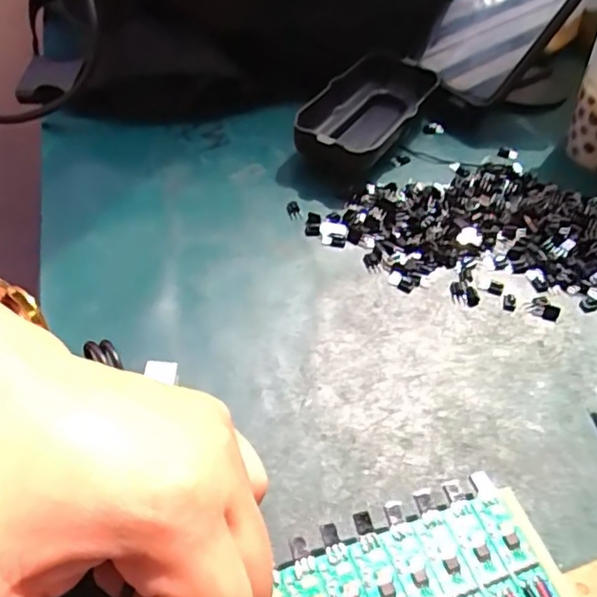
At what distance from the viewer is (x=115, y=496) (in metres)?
0.142

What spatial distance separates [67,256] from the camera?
0.979ft

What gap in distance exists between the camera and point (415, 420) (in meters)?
0.247

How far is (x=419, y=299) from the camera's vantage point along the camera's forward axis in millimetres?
292

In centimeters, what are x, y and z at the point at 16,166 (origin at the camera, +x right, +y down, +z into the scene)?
(-26.4, -12.3, 57.0)

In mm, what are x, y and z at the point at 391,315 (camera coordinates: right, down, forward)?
(43, 8, 284)

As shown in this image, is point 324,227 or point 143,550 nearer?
point 143,550

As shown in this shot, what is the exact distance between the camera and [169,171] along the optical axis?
344 mm

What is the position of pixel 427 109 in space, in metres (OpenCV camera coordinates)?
(0.082, -0.120, 0.386)

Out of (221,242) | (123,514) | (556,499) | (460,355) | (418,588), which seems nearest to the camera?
(123,514)

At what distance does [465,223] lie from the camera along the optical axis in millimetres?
320

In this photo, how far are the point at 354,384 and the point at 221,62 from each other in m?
0.233

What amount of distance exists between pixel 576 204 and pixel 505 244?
5.3 cm

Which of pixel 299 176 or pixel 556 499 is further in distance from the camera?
pixel 299 176

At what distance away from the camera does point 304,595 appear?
0.631 feet

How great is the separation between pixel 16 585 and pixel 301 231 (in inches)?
8.43

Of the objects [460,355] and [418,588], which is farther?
[460,355]

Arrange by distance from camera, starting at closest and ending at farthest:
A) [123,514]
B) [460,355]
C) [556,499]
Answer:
[123,514]
[556,499]
[460,355]

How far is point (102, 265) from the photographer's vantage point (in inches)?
11.54

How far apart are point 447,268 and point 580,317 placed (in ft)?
0.220

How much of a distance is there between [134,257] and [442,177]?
0.180m

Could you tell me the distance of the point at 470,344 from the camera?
0.909 ft

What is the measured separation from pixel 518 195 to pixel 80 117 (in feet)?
0.856
